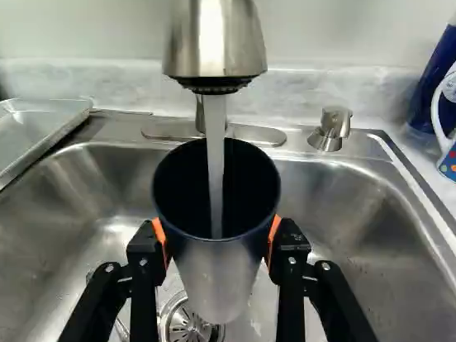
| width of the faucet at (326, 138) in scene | 4 cm |
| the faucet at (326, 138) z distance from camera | 32 cm |
